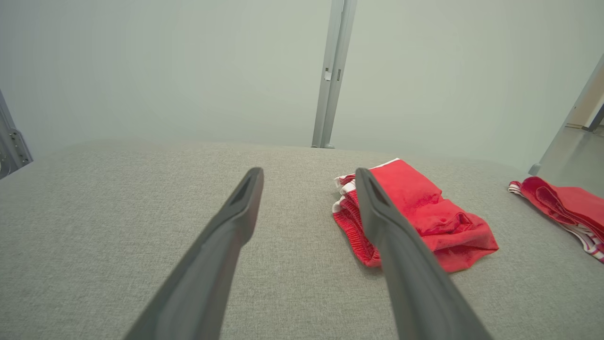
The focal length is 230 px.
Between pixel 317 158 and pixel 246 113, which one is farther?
pixel 246 113

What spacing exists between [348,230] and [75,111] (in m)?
0.913

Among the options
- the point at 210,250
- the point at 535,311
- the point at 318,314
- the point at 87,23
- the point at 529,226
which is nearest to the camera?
the point at 210,250

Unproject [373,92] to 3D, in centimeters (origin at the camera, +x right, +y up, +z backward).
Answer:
(24.5, 23.5, -77.8)

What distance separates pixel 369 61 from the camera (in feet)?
2.393

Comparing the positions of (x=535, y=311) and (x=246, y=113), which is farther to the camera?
(x=246, y=113)

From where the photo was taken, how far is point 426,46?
2.369 ft

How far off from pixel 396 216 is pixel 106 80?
892 mm

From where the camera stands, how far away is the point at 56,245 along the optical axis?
0.734 ft

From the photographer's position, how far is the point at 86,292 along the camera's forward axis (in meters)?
0.191

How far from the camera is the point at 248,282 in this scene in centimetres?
21.8

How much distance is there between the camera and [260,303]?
0.203 m

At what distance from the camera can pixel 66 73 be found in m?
0.646

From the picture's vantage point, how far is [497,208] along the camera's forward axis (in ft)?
1.213

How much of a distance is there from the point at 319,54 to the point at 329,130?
0.837 feet

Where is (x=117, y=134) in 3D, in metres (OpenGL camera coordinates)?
(-0.611, 0.093, -0.748)

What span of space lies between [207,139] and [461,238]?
29.57 inches

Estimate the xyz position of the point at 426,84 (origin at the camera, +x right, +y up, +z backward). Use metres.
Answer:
(0.427, 0.266, -0.779)

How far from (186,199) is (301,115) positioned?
0.542m

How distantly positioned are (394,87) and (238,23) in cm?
52.9

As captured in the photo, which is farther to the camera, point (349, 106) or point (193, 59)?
point (349, 106)

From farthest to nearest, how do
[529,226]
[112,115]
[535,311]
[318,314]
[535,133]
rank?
[535,133]
[112,115]
[529,226]
[535,311]
[318,314]

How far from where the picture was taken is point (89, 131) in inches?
28.90
